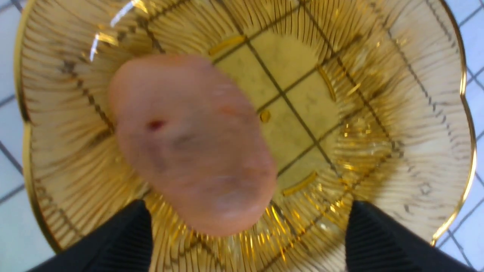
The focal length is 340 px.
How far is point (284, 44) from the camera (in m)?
0.221
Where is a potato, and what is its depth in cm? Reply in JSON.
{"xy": [194, 146], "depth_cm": 13.8}
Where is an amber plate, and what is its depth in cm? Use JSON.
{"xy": [345, 67], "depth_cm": 23.5}
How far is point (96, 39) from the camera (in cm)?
17.4
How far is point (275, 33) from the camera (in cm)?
22.0
